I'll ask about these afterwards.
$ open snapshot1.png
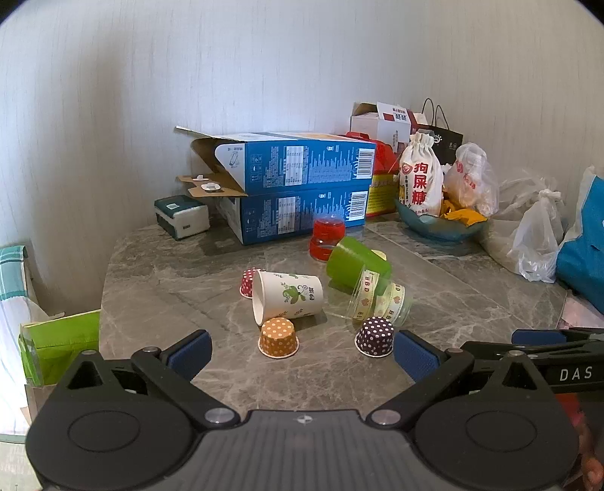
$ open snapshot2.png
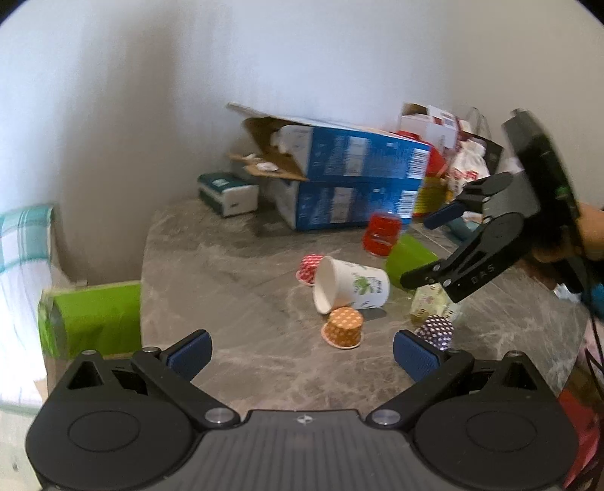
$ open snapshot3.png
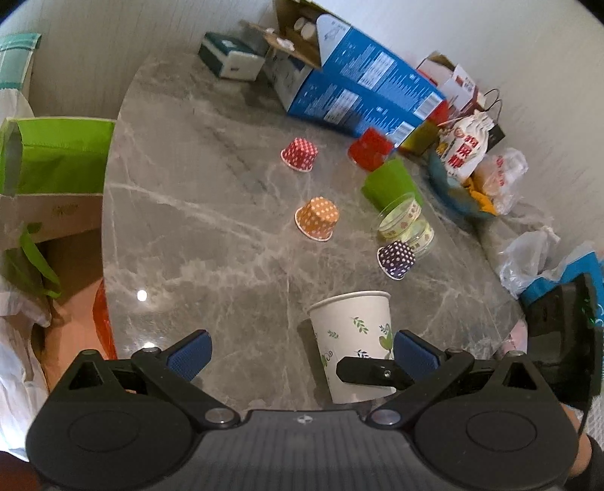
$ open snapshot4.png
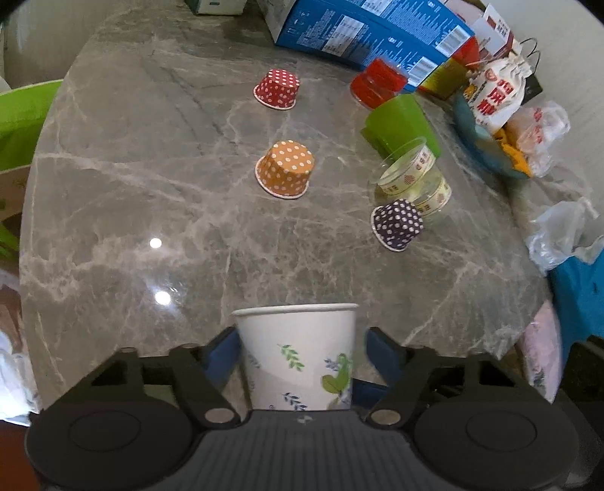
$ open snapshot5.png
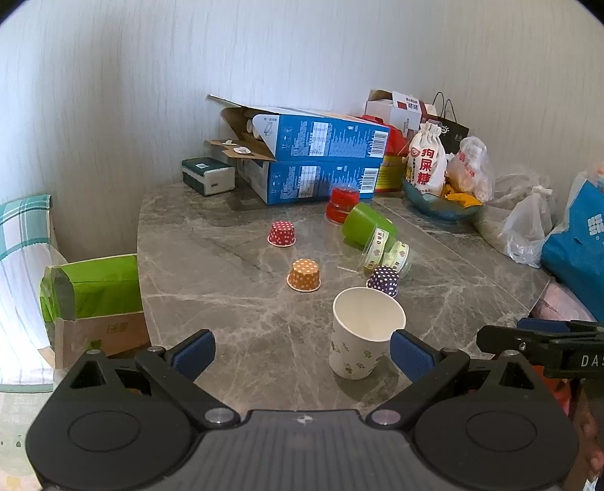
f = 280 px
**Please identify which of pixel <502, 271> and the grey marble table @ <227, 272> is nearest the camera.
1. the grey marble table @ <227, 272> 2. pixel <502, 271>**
1. the grey marble table @ <227, 272>

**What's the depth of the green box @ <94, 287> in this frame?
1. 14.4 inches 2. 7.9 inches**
1. 14.4 inches

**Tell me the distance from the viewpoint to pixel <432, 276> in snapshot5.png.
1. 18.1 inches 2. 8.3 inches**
1. 18.1 inches

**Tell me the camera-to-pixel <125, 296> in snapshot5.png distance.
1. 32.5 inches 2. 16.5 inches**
2. 16.5 inches

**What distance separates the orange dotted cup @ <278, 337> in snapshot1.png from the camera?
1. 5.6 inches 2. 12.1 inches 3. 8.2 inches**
2. 12.1 inches

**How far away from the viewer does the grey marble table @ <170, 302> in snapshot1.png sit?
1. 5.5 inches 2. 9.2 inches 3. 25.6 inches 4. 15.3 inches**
4. 15.3 inches

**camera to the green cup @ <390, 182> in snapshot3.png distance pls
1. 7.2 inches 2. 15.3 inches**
2. 15.3 inches

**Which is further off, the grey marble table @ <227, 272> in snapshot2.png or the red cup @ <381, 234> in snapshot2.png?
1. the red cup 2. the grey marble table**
1. the red cup

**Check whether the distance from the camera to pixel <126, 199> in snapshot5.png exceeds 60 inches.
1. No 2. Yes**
1. No

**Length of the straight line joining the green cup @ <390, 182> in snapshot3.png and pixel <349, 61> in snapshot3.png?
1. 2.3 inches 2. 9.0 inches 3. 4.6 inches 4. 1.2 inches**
2. 9.0 inches

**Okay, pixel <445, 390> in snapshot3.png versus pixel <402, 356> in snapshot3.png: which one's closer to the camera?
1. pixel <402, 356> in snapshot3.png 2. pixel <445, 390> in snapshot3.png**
2. pixel <445, 390> in snapshot3.png

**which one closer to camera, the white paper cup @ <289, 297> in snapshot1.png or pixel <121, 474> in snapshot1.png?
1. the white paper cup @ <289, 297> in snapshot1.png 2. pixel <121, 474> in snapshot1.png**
2. pixel <121, 474> in snapshot1.png

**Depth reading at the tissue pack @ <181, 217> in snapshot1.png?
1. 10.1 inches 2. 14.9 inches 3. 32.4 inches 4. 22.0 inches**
4. 22.0 inches

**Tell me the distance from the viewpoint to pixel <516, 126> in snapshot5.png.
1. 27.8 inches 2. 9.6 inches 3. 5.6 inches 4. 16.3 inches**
1. 27.8 inches

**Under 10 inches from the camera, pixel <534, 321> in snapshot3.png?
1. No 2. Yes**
1. No

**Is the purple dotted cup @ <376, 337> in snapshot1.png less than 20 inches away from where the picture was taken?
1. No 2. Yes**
2. Yes

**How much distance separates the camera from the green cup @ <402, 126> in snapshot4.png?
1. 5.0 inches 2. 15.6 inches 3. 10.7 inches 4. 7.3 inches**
3. 10.7 inches

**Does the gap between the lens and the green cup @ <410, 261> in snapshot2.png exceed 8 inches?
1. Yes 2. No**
1. Yes

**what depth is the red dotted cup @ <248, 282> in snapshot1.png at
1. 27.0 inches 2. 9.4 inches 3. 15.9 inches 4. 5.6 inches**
3. 15.9 inches

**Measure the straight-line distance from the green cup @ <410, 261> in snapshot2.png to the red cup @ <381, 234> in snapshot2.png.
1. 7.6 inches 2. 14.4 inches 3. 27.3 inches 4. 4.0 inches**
4. 4.0 inches

